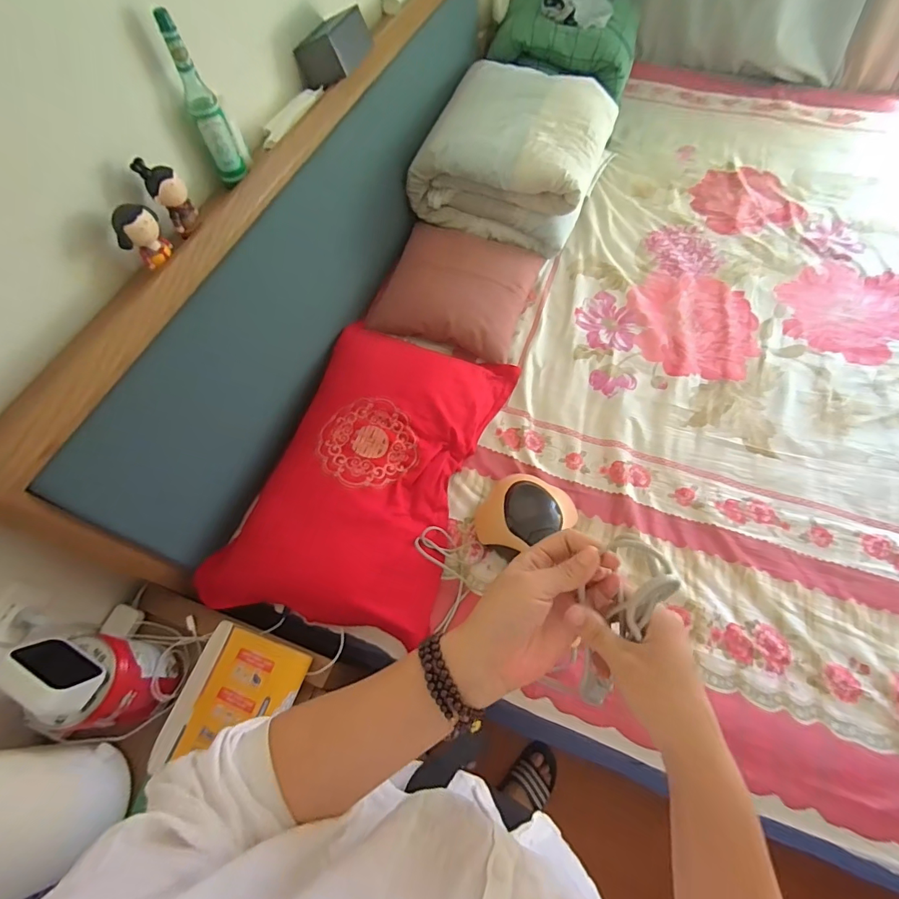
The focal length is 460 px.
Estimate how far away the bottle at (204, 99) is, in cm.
74.2
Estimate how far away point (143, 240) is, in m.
0.667
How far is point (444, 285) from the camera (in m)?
1.173
